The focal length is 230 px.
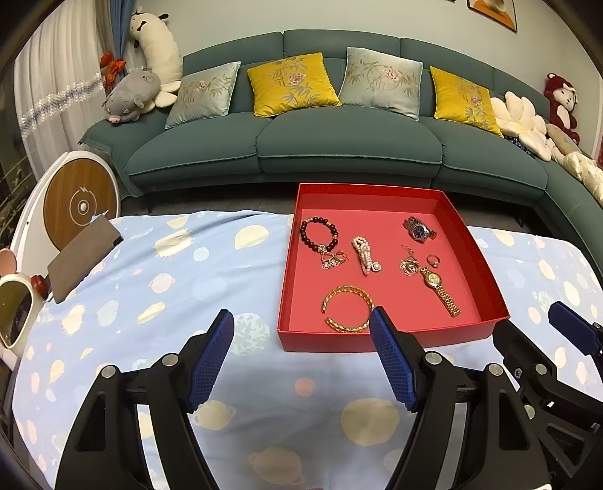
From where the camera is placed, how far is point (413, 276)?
0.27 metres

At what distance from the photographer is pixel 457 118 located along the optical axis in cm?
84.1

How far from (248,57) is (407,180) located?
1186 mm

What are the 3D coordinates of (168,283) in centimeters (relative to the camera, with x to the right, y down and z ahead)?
(-18.5, 4.2, 28.3)

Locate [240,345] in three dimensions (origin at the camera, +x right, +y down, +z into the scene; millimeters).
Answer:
(-65, 96, 225)

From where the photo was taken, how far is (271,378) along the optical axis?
0.20 metres

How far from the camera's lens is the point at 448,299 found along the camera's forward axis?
23.8 cm

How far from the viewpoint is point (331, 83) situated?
981 mm

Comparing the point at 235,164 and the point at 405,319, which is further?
the point at 235,164

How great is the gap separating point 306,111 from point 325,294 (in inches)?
37.25

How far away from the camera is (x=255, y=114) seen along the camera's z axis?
3.168 ft

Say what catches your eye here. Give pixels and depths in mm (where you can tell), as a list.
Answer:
- dark blue dial (419,229): 310 mm
- gold metal watch (439,287): 252 mm
- open golden bangle (347,308)

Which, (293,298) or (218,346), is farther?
(293,298)

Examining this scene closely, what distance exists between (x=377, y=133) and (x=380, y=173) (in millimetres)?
153

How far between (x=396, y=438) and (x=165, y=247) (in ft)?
1.29

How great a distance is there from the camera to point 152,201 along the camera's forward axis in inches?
48.13

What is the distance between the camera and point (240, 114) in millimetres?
985

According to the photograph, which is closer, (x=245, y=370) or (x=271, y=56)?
(x=245, y=370)
